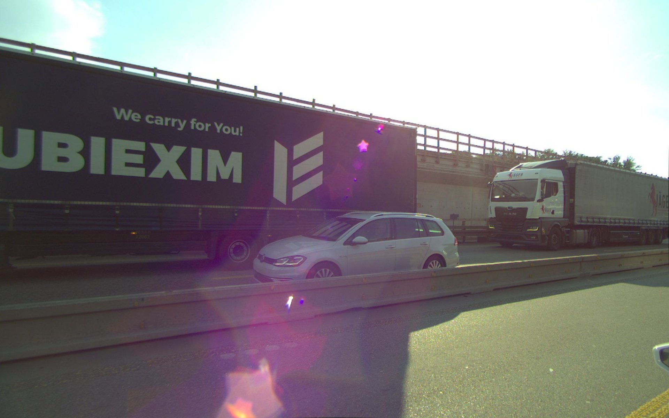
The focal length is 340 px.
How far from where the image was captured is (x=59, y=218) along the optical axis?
6.38 m

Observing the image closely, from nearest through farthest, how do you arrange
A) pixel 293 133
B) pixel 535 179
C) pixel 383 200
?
pixel 293 133 < pixel 383 200 < pixel 535 179

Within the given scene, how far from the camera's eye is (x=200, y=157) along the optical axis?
7620 millimetres

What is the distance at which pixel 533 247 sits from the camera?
15.0m

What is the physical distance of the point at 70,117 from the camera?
645cm

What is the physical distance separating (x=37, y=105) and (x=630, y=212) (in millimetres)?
25746

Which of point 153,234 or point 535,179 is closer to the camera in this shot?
point 153,234

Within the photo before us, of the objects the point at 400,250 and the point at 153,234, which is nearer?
the point at 400,250

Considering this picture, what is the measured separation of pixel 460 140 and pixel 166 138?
1845 cm

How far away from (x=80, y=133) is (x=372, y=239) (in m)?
5.85

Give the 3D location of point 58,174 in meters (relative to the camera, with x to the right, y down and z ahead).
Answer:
(-5.17, -0.66, 6.36)

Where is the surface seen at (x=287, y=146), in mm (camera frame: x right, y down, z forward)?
(-1236, -1571, 8661)

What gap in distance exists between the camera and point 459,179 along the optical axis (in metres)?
22.5

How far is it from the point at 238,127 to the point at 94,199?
3.23m

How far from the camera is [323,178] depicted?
9.19 meters

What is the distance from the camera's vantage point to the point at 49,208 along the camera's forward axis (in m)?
6.33

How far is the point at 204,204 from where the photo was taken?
25.1 feet

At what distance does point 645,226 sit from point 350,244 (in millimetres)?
23433

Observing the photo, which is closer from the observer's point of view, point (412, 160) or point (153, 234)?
point (153, 234)

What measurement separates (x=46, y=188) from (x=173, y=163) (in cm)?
220

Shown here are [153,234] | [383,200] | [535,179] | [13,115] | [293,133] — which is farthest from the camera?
[535,179]

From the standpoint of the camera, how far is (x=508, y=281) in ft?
23.5

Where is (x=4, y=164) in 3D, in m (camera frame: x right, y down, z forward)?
(-5.81, -0.78, 5.98)
